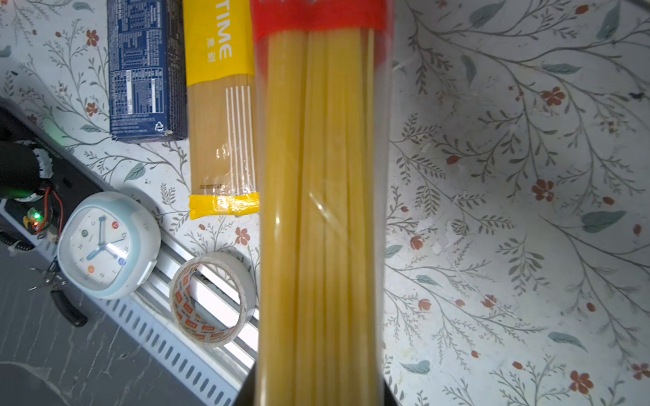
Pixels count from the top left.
What's the depth to point [210, 178] (inches)? No need to be exact.
around 10 inches

Taking depth into account, what's the distance between point [614, 50] and point [442, 383] (inches)? No need to be exact.
around 12 inches

how far away is point [244, 210] from the camera in this shot
I need it in inches. No need to be exact.
around 10 inches

Point [567, 349]: less than 5 inches from camera?
no

Seen from the camera, which is farther off, point [93, 265] or point [613, 109]?
point [93, 265]

Less than 4 inches from the camera: is that where point [614, 50] is?
no

Point [442, 383] is how far from the camera (inches)? No need to be exact.
around 10 inches

